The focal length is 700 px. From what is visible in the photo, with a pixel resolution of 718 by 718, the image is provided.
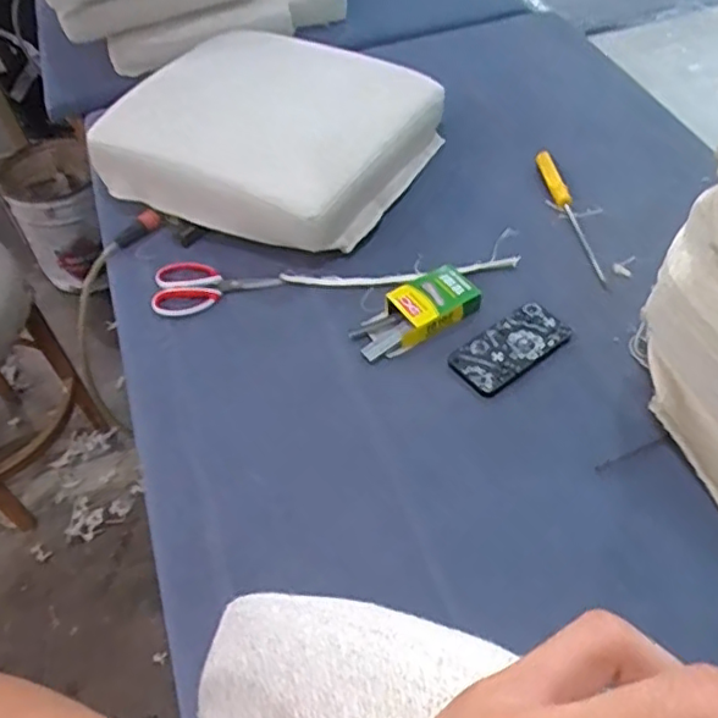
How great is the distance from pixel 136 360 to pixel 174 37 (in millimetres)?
702

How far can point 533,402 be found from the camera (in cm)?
88.2

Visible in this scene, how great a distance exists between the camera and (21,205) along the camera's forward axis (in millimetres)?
1701

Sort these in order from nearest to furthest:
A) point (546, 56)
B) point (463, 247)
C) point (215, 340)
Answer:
point (215, 340), point (463, 247), point (546, 56)

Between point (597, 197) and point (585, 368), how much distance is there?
0.358 meters

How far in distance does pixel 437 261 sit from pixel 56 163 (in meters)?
1.332

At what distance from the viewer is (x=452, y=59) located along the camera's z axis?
1455 millimetres

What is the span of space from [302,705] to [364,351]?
0.672 metres

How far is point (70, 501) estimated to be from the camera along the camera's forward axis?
1708 millimetres

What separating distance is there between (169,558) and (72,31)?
92.9 centimetres

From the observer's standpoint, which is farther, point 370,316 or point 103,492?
point 103,492

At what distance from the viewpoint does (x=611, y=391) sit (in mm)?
875

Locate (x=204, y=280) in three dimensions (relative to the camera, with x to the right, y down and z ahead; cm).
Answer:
(-22.5, -11.5, 101.9)

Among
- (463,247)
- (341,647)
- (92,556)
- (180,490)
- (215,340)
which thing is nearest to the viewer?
(341,647)

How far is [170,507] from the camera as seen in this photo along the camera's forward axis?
2.559ft

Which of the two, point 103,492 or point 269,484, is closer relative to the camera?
point 269,484

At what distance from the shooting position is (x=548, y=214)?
43.36 inches

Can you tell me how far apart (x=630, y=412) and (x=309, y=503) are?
15.90 inches

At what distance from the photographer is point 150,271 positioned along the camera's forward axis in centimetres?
102.7

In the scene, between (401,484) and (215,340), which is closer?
(401,484)

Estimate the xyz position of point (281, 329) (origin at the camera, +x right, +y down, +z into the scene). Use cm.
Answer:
(-10.8, -4.2, 97.2)

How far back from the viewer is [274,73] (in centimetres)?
119.2

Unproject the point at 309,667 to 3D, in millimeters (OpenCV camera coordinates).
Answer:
(-22, 135, 307)
